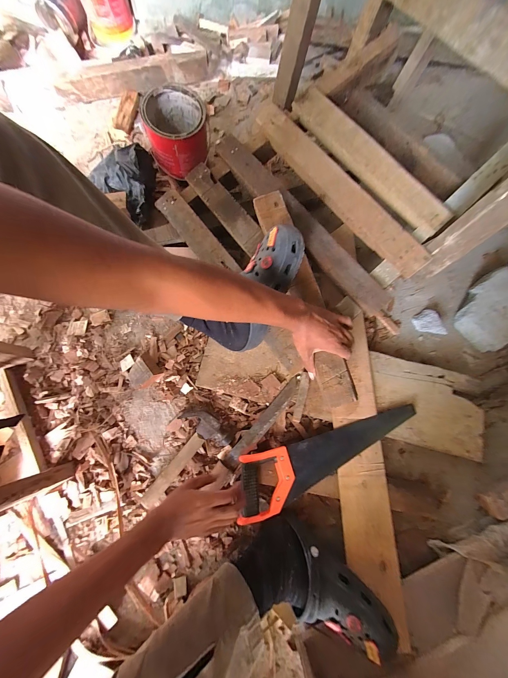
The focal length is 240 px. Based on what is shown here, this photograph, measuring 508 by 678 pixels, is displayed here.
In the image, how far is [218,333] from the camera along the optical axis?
1.516 ft

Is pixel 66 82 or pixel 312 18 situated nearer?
pixel 312 18

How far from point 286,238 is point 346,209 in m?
0.226

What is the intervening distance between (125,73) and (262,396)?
41.23 inches

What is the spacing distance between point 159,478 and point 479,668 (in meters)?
0.681

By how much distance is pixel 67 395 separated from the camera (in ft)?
1.891

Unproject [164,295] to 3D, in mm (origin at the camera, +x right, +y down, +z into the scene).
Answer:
(-91, -44, 249)

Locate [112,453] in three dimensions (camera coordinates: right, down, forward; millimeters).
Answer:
(-312, 254, 541)

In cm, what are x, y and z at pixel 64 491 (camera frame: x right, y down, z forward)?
(-39.8, 32.0, 51.4)

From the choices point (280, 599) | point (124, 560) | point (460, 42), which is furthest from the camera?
point (460, 42)

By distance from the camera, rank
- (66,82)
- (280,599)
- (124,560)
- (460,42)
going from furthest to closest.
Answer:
(66,82)
(460,42)
(280,599)
(124,560)

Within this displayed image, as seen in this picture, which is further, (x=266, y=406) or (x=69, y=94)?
(x=69, y=94)

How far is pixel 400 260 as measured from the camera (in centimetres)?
50.0

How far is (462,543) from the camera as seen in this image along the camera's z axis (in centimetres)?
50.0

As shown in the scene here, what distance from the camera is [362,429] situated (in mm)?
540

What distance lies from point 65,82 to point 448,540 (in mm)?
1561

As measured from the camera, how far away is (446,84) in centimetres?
87.7

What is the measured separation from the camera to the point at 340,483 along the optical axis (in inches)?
20.09

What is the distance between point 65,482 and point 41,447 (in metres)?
0.103

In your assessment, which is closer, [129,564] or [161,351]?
[129,564]

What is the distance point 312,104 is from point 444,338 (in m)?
0.657

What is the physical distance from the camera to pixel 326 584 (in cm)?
41.7

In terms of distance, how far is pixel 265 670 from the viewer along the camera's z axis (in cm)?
46.5
